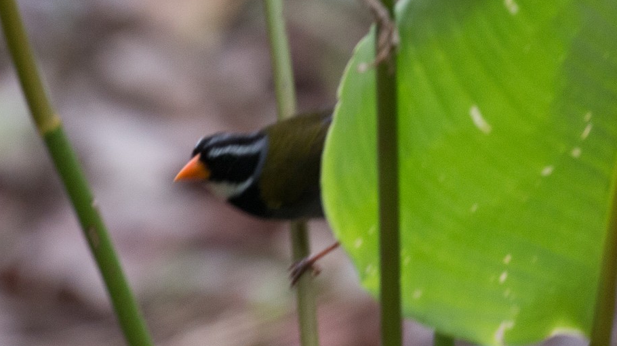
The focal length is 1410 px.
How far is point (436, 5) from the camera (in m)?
0.319
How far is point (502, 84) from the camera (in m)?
0.328
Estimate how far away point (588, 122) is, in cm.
33.0
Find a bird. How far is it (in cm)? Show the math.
Location: (268, 170)
Edge pixels: (193, 149), (319, 187)
Apparent span = sqrt((319 - 193)^2 + (187 - 149)^2) = 132 px
Physical span: about 4.9 cm
Depth = focal length * physical span / apparent span = 1410 * 4.9 / 132 = 52.3 cm
